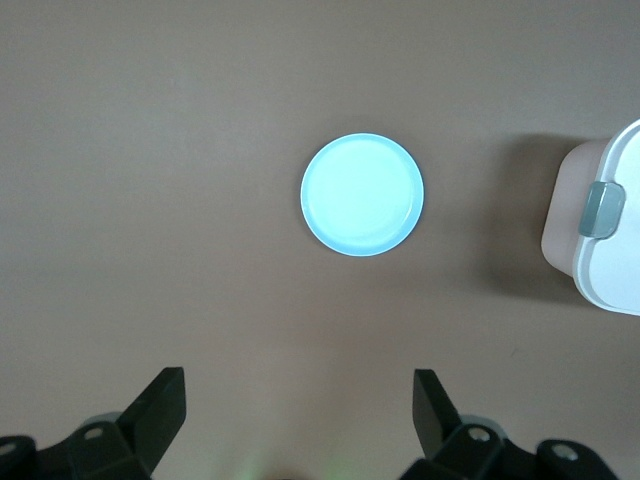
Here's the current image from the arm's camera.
[request] Give the depth of point x=45, y=425 relative to the camera. A rough figure will do.
[reply] 70 centimeters
[request] Give the depth of point x=559, y=345 relative to the camera. A rough figure will do.
[reply] 64 centimeters
[request] Give the depth of point x=491, y=38 relative to the camera. A rough figure will do.
[reply] 56 centimeters
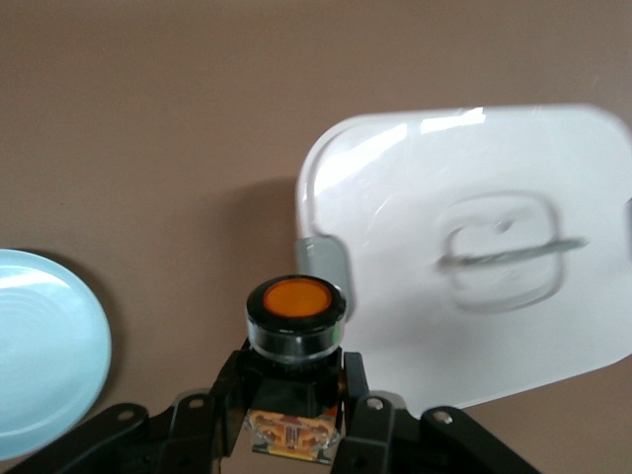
[request] Give the depth of point x=461, y=244 relative to the camera. A rough figure will do.
[reply] 30 centimeters
[request] Give the depth of point x=617, y=270 relative to the camera. A rough figure will do.
[reply] 34 centimeters
[request] Give the depth of point x=464, y=379 relative to the camera. A rough figure will do.
[reply] 30 centimeters
